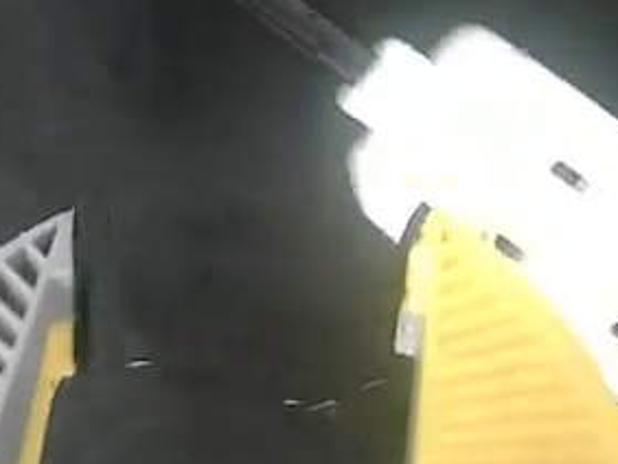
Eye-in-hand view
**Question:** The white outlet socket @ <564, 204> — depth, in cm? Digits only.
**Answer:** 13.6

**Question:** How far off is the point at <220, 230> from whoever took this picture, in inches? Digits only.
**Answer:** 5.7

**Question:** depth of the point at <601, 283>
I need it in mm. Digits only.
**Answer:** 138

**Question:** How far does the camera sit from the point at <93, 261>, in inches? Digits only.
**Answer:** 5.7

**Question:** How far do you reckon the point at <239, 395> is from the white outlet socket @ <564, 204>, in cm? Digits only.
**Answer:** 5.6

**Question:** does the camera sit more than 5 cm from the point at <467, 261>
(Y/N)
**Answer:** Y

